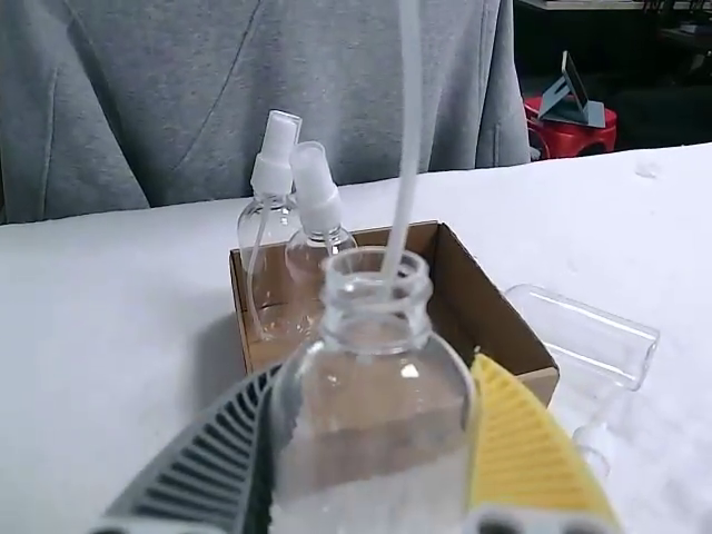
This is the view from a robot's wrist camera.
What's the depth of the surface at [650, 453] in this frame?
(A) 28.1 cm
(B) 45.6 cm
A
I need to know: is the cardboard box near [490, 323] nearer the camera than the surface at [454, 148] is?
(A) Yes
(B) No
A
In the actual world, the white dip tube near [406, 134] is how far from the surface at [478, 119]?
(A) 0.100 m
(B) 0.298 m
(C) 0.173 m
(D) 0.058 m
A
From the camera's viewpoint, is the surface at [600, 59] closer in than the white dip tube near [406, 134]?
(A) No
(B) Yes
A
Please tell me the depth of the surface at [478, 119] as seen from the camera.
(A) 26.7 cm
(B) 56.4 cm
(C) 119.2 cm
B
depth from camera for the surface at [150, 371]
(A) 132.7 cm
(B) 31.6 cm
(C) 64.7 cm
B
